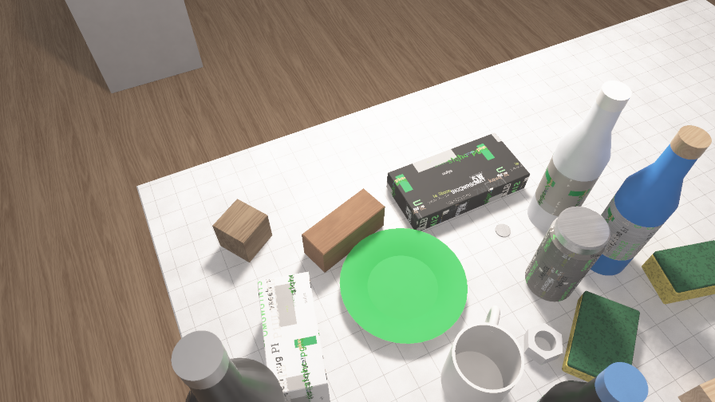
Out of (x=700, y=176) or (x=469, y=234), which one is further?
(x=700, y=176)

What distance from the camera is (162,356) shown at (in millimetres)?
1447

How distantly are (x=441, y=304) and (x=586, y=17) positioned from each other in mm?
2191

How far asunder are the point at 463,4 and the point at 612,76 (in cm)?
167.8

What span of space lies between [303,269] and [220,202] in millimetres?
162

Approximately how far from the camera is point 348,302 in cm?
63.4

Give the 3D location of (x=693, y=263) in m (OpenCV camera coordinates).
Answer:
(0.413, 0.077, 0.643)

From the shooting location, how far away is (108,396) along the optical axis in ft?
4.54

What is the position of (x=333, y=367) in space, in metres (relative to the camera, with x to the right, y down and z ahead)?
(-0.028, 0.192, 0.604)

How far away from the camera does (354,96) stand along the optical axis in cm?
205.9

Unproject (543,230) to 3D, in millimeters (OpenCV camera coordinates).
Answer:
(255, 41, 714)

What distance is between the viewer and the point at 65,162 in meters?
1.85

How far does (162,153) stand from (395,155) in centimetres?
133.0

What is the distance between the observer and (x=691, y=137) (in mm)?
505

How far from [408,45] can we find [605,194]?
164.3 cm

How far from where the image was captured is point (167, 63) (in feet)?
6.78

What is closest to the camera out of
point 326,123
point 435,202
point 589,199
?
point 435,202

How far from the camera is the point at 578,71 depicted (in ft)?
2.98

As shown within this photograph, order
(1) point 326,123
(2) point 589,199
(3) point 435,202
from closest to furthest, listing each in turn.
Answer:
(3) point 435,202 → (2) point 589,199 → (1) point 326,123

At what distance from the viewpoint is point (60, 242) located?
1659mm

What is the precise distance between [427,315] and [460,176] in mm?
204

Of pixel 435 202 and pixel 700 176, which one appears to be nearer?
pixel 435 202
